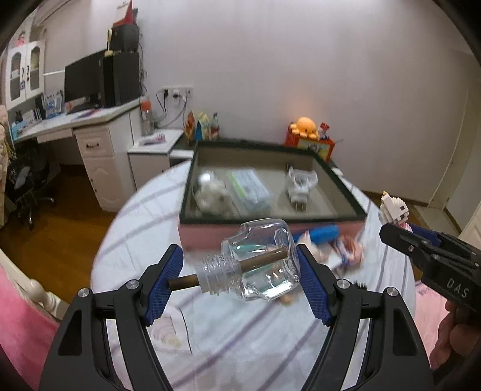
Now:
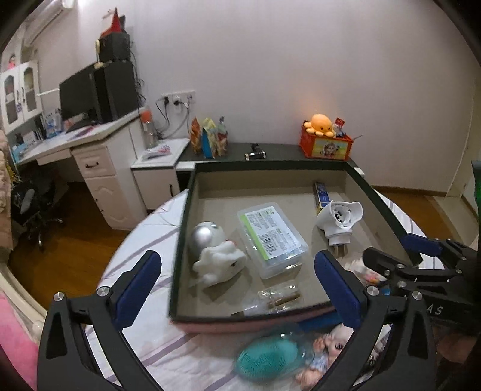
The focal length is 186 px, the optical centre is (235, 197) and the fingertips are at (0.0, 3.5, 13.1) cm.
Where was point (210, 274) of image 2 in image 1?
[206, 201]
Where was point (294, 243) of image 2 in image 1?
[265, 193]
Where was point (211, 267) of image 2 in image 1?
[207, 194]
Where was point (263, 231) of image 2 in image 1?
[243, 183]
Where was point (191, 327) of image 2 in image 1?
[191, 232]
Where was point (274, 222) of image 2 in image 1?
[252, 179]
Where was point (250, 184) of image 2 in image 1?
[237, 159]
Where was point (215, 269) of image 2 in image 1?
[210, 196]
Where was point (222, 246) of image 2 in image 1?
[216, 184]
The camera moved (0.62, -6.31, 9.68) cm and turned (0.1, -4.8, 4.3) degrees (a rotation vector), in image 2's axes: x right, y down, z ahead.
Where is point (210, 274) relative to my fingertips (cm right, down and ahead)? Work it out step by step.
In image 1: (206, 201)
Lens distortion: too large to triangulate
Depth ≈ 16.9 cm
Right of the camera ≈ -2.4 cm
Down from the camera ≈ 7.5 cm
Offset = (right, down, depth) − fingertips = (-2.4, 7.5, 16.9) − (0.0, 3.5, 13.1) = (-2.4, 4.0, 3.8) cm
Between the fingers? no
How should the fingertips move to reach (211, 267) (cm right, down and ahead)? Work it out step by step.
In image 1: (207, 194)
Lens distortion: small
Without the rotation = (207, 194) rotated by (-0.1, 4.8, -4.3) degrees = (223, 196)
Shift in y = 196 − 267 = -71 px
Pixels from centre = 196 − 197 = -1 px
Depth = (focal length × move down − pixels from centre × move ahead) ÷ shift = (186 × (-6.31) − (-1) × 9.68) ÷ (-71) = (-1173.66 − (-9.68)) ÷ (-71) = -1163.98 ÷ (-71) = 16.4 cm
Right of the camera ≈ -2.3 cm
Down from the camera ≈ 6.4 cm
Offset = (right, down, depth) − fingertips = (-2.3, 6.4, 16.4) − (0.0, 3.5, 13.1) = (-2.3, 2.9, 3.3) cm
Between the fingers? no
